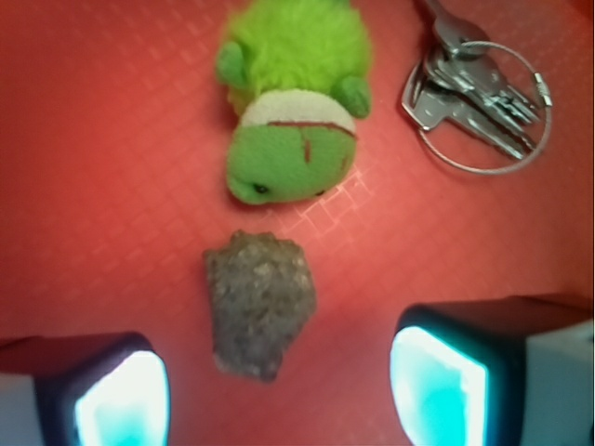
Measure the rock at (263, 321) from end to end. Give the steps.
True span ~ 3.8 cm
Edge pixels: (255, 235), (270, 381)
Apparent span = sqrt((270 - 255)**2 + (381 - 235)**2) = 147 px
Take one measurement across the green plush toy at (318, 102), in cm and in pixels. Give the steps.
True span ~ 3.9 cm
Edge pixels: (231, 102), (370, 102)
Apparent span = 370 - 231 = 139 px
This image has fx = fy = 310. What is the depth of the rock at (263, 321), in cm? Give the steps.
Depth = focal length * true span / apparent span = 310 * 3.8 / 147 = 8.0 cm
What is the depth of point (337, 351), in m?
0.108
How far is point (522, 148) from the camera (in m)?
0.115
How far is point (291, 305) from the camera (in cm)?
8.1
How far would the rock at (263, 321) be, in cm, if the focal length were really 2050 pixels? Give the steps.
Depth = focal length * true span / apparent span = 2050 * 3.8 / 147 = 53.0 cm
